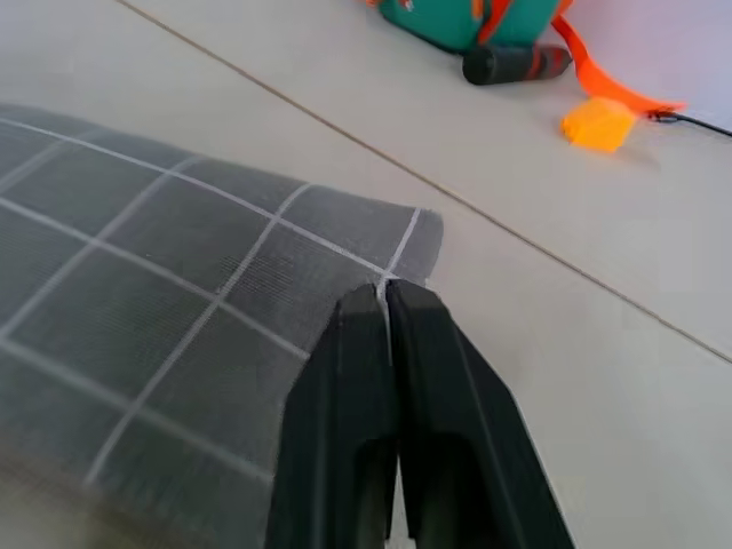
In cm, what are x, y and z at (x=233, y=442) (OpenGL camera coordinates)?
(-2.8, -3.8, -10.1)

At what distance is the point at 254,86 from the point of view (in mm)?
274

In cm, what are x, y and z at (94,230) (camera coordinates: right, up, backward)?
(-7.8, 1.3, -13.1)

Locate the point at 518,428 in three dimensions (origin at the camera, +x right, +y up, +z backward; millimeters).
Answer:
(22, -21, -61)

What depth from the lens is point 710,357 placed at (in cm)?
21.2

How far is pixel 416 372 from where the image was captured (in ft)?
0.210

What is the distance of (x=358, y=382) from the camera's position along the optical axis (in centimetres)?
6.3

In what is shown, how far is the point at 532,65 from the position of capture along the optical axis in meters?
0.384

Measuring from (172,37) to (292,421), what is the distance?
0.311m

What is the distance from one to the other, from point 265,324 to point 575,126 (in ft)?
0.995

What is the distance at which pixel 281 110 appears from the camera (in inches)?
10.38

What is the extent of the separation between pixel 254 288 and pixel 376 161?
0.491 ft

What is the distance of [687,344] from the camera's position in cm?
21.4

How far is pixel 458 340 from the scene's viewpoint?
2.79 inches

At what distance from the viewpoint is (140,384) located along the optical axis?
0.345 ft
